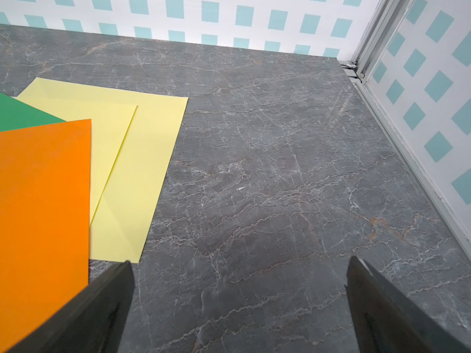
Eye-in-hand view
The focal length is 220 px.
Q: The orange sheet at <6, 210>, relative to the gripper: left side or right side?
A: left
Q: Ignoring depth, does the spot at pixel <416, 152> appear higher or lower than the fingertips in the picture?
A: higher
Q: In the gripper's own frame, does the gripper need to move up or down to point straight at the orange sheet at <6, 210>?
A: down
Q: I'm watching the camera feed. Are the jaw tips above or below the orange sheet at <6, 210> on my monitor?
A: below
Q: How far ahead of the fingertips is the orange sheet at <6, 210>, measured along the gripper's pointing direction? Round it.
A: approx. 3 in
